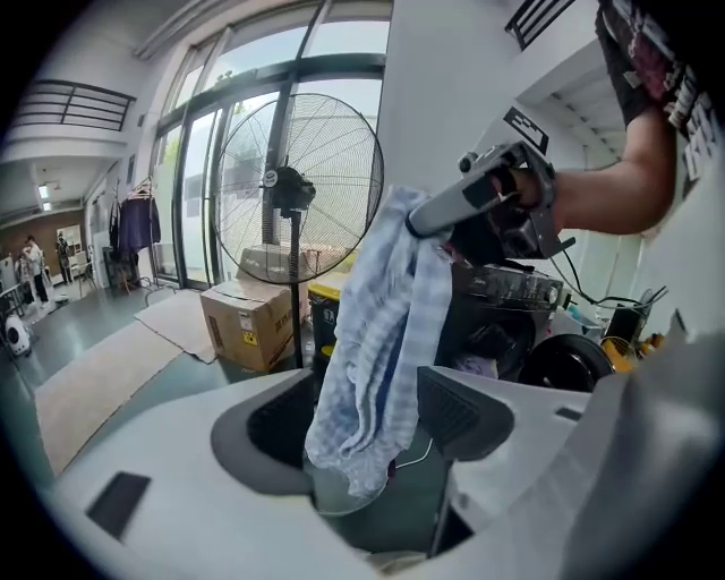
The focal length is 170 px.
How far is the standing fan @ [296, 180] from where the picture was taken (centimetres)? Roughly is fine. about 55 centimetres
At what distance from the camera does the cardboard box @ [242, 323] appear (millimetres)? about 794 millimetres
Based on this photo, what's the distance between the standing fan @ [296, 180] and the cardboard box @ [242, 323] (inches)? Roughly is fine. about 30 inches
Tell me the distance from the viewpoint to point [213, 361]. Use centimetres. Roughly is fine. about 88 centimetres
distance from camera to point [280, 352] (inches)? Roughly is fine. about 41 inches
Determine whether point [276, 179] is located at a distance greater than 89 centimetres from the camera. no
